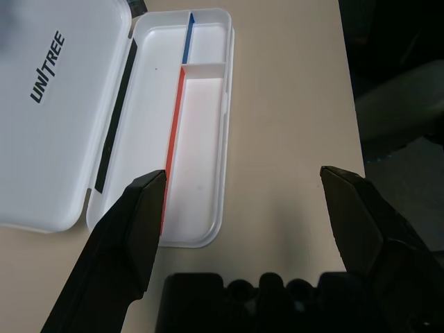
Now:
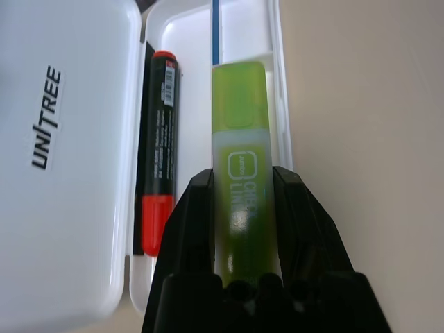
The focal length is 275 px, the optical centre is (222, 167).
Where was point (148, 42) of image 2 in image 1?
[134, 39]
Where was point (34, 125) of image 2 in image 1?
[38, 69]
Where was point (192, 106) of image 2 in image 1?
[160, 91]
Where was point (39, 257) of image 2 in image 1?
[22, 165]
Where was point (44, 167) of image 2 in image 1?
[38, 101]
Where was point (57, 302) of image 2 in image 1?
[27, 205]
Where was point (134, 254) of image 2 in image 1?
[95, 188]
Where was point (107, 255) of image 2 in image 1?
[73, 185]
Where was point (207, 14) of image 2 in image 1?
[182, 31]
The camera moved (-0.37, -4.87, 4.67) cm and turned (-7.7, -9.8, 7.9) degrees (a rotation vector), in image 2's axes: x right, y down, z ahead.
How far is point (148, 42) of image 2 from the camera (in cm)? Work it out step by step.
In image 1: (134, 39)
Lens distortion: small
Without the rotation = (134, 39) rotated by (7.7, 9.8, -7.9) degrees = (160, 9)
Parallax in y = 9 - 42 = -33 px
Pixels from centre = 9 - 167 = -158 px
Depth = (focal length * move down - pixels from centre * move ahead) / parallax = (275 * (-4.87) - (-158) * 4.67) / (-33) = (-1339.25 - (-737.86)) / (-33) = -601.39 / (-33) = 18.2 cm
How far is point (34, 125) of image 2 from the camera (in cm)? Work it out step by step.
In image 1: (38, 69)
Lens distortion: small
Without the rotation = (38, 69) rotated by (7.7, 9.8, -7.9) degrees = (79, 60)
Parallax in y = 60 - 125 = -65 px
Pixels from centre = 60 - 167 = -107 px
Depth = (focal length * move down - pixels from centre * move ahead) / parallax = (275 * (-4.87) - (-107) * 4.67) / (-65) = (-1339.25 - (-499.69)) / (-65) = -839.56 / (-65) = 12.9 cm
